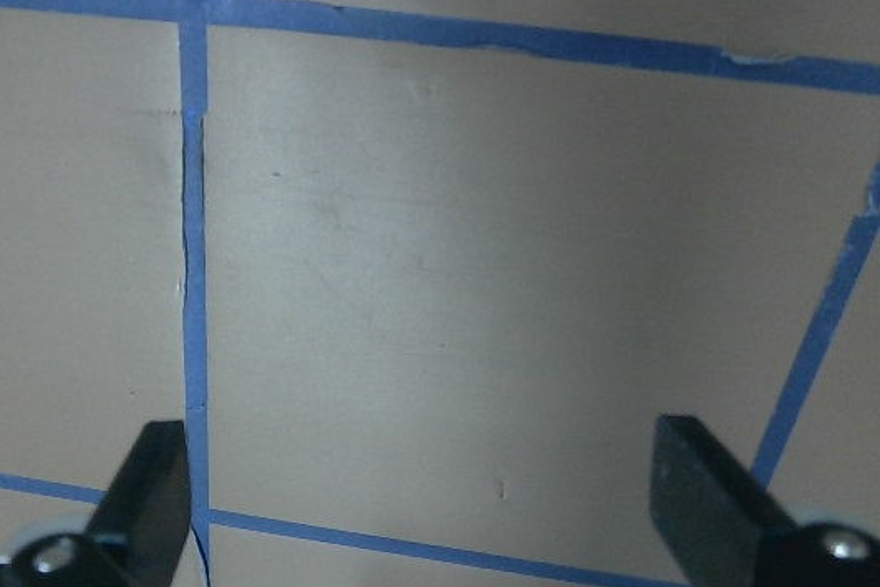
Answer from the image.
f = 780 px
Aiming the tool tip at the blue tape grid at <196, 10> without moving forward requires 2.8 inches left and 3.8 inches up.
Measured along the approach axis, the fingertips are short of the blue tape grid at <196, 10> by 5.0 inches.
